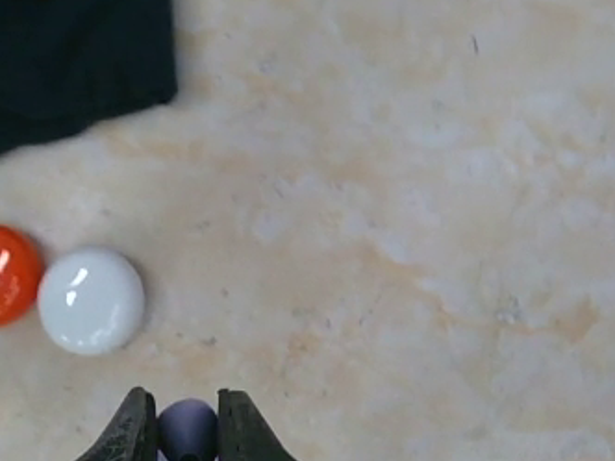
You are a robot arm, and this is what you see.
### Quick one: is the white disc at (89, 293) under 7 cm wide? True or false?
True.

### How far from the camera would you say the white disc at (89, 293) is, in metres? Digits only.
0.323

